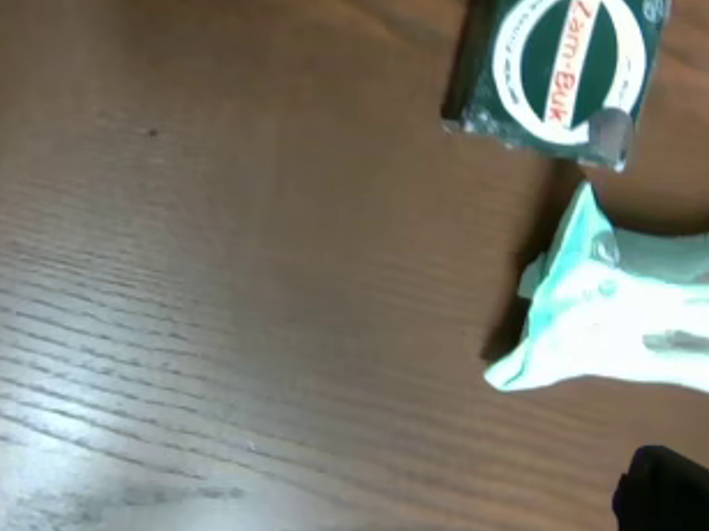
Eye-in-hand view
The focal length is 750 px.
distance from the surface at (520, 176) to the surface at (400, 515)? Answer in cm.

~14.3 cm

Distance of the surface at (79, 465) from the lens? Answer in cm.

~27.8 cm

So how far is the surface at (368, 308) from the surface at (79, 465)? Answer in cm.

~12.6 cm

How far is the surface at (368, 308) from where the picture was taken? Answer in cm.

~29.3 cm

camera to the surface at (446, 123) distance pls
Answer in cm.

~28.0 cm

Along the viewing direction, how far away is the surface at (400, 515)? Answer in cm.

~31.2 cm

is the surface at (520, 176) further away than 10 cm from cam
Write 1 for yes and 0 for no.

1

